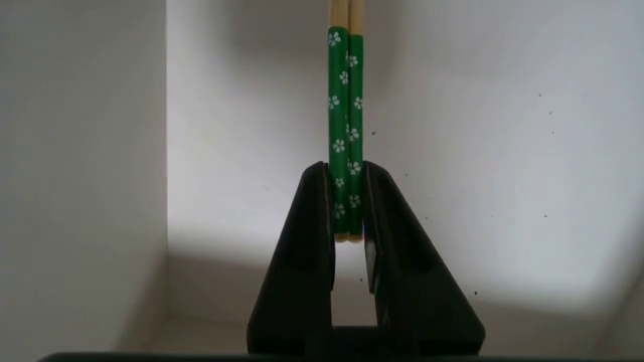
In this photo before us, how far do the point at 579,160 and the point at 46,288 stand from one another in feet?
0.902

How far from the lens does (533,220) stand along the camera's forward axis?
207 mm

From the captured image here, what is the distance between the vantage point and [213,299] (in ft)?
0.795

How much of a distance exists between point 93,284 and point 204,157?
89 mm

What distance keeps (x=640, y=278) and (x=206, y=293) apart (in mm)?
293

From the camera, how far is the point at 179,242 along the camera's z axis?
0.745ft

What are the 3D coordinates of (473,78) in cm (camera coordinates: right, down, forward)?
(8.4, -5.5, 17.8)

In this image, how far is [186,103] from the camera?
0.194m

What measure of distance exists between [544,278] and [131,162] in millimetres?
268

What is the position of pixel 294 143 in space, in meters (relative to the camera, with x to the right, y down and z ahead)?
(-0.016, -0.022, 0.199)

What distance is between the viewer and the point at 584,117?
7.18 inches

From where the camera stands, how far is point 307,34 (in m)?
0.175

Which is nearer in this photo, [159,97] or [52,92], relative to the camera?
[52,92]

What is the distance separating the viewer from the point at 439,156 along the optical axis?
0.196m

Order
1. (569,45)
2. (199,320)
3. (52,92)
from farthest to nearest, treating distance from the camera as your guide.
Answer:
(199,320)
(569,45)
(52,92)

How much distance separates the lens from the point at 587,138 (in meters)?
0.187

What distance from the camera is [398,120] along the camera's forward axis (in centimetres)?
19.0

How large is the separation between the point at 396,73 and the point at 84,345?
0.683 feet

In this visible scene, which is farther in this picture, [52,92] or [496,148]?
[496,148]

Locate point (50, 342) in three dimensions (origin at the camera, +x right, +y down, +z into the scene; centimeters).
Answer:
(-11.2, 6.8, 13.6)

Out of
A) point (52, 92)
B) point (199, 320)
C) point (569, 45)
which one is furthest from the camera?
point (199, 320)

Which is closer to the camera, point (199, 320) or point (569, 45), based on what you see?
point (569, 45)

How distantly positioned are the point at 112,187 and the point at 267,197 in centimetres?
8.6
